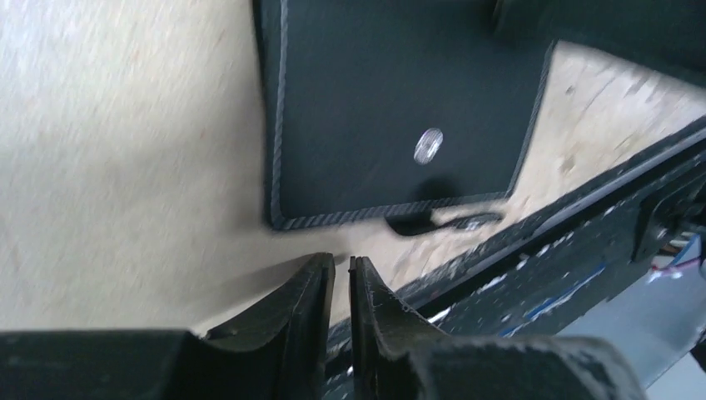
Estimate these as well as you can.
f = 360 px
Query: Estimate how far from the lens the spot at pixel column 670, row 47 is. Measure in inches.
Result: 3.7 inches.
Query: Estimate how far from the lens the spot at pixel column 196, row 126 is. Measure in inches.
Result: 4.1 inches.
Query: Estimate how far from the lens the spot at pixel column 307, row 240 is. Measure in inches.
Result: 5.6 inches.
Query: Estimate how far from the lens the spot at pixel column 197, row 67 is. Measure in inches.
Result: 3.9 inches.
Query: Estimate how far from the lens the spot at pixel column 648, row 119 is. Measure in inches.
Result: 9.2 inches.
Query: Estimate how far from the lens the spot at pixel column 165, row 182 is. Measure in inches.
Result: 4.2 inches.
